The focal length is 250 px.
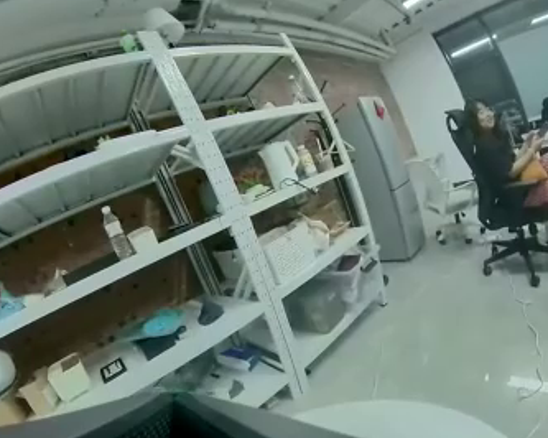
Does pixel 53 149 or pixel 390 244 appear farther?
pixel 390 244

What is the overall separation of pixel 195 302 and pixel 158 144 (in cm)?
92.9

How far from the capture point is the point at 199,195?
1.586 m

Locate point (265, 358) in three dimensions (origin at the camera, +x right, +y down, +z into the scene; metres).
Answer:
(-0.005, 0.819, 1.383)

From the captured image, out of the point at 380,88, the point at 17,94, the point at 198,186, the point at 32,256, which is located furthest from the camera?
the point at 380,88

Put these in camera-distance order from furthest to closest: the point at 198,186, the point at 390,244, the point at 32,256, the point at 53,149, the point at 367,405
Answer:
the point at 390,244
the point at 198,186
the point at 53,149
the point at 32,256
the point at 367,405

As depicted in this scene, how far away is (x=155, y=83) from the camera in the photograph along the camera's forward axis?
1220mm

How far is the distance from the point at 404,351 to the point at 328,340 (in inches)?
17.08

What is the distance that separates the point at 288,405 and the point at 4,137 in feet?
6.482

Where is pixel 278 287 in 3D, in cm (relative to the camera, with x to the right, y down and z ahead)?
(3.2, 31.3, 116.9)

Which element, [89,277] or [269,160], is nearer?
[89,277]

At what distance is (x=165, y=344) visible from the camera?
0.846 metres

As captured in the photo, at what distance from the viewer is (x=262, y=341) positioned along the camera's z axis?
1.486 metres

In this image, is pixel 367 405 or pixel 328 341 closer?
pixel 367 405

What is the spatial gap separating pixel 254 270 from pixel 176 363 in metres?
0.507

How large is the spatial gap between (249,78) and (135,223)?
50.92 inches

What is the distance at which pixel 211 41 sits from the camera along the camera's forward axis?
2.020 m

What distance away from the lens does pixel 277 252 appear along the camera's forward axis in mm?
1212

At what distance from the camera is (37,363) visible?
798 millimetres

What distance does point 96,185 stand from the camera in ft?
3.121

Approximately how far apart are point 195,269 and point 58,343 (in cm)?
97.1

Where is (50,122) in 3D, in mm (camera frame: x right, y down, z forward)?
(-1046, -562, 911)

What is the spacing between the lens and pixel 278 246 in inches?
48.36
